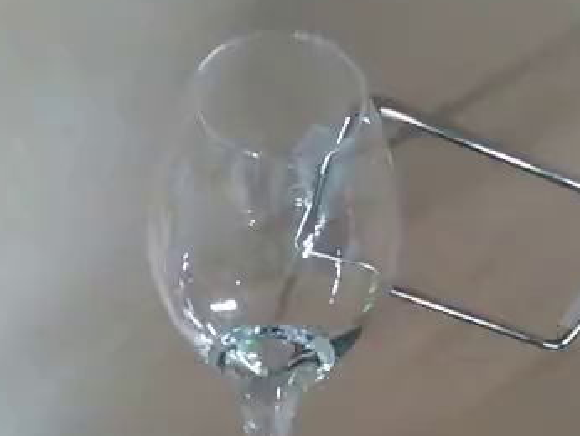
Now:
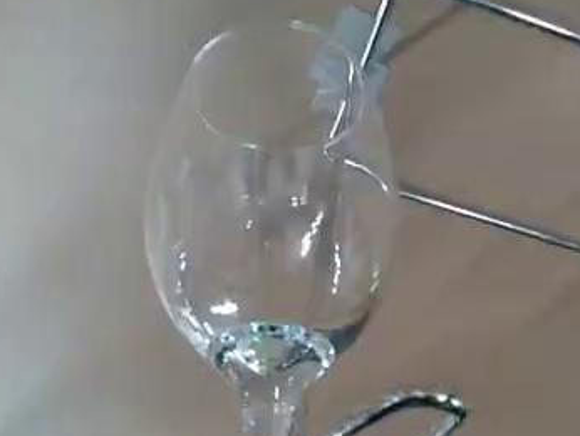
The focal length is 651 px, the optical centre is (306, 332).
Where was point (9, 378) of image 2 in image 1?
[1, 426]
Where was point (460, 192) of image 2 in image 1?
[420, 283]
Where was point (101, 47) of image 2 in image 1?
[109, 146]
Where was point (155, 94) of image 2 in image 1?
[153, 186]
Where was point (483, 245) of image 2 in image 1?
[442, 331]
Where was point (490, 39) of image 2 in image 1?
[443, 159]
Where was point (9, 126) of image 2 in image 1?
[22, 205]
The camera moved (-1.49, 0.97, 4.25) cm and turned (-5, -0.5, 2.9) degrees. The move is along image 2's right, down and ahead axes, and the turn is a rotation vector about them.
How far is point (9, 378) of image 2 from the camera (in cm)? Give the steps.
Same point in image 1: (1, 426)
Lens distortion: small
With the camera's turn undone = (1, 426) rotated by (5, 0.5, -2.9) degrees = (14, 383)
Disparity in x = 14 - 9 = 5 px, too small to triangulate
Estimated depth: about 59.5 cm
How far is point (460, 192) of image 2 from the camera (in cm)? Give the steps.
Same point in image 1: (420, 283)
Lens distortion: small
With the camera's turn undone = (420, 283) rotated by (5, 0.5, -2.9) degrees = (423, 219)
Disparity in x = 423 - 460 = -37 px
Pixels from centre = 423 - 306 = 117 px
Depth = (focal length * move right - pixels from centre * move ahead) / disparity = (651 * (-1.49) - 117 * 4.25) / (-37) = (-969.99 - 497.25) / (-37) = -1467.24 / (-37) = 39.7 cm
